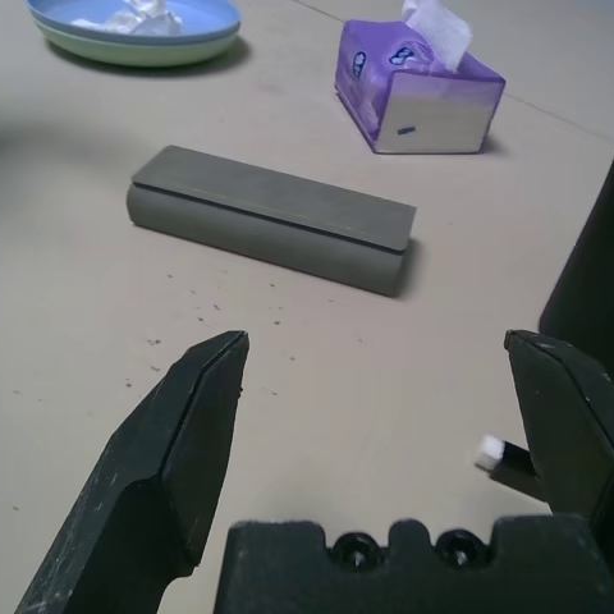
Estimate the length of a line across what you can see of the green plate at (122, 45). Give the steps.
Actual size ≈ 14.5 cm
Endpoints: (50, 41), (224, 51)
Size in the image = √((224 − 50)² + (51 − 41)²) = 174 px
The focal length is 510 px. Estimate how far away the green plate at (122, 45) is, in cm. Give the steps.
Distance = focal length × actual size ÷ size in the image = 510 × 14.5 ÷ 174 = 42.5 cm
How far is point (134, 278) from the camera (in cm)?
24.6
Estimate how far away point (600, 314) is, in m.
0.215
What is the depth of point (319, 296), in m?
0.256
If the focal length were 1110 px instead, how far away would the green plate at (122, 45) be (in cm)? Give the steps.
Distance = focal length × actual size ÷ size in the image = 1110 × 14.5 ÷ 174 = 92.5 cm
